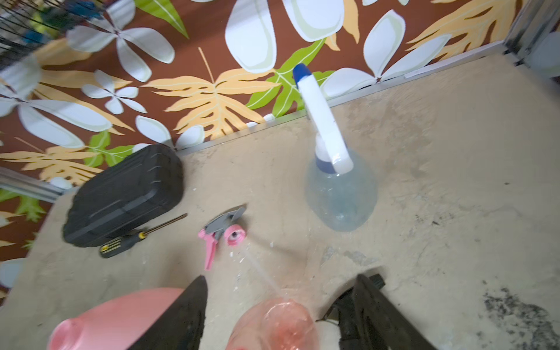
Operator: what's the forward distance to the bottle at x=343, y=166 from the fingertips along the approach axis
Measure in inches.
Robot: Around 2.9 in.
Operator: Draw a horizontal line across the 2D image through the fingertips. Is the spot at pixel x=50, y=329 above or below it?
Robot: Below.
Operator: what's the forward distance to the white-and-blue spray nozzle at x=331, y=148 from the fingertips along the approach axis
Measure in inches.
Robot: Around 3.2 in.
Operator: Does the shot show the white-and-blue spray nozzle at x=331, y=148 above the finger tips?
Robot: Yes.
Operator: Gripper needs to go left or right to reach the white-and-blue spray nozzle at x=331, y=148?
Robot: Right.
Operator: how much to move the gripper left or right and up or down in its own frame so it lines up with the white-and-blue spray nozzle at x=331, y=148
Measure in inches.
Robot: Right: 1.5 in; up: 1.5 in.
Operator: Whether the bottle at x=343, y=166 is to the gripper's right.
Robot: Yes.
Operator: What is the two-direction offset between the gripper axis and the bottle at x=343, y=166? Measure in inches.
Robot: Right: 1.9 in; up: 1.0 in.
